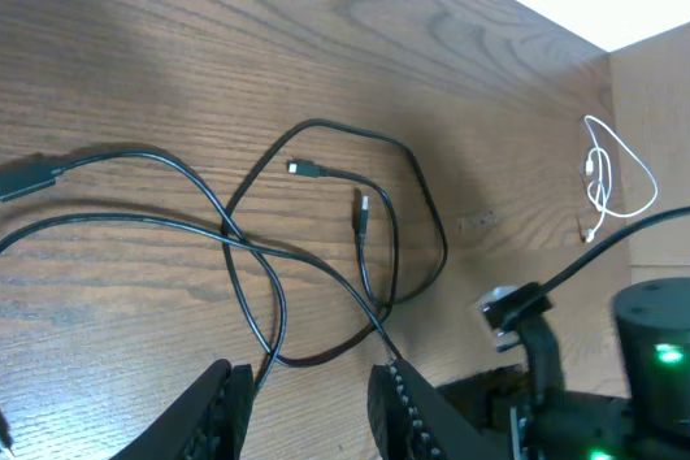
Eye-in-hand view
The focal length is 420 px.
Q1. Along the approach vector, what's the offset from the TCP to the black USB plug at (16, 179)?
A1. 14.3cm

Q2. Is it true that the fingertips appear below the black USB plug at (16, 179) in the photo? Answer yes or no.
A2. yes

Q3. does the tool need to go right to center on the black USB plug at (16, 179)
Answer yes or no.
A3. no

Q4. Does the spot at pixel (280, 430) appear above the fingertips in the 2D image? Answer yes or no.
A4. no

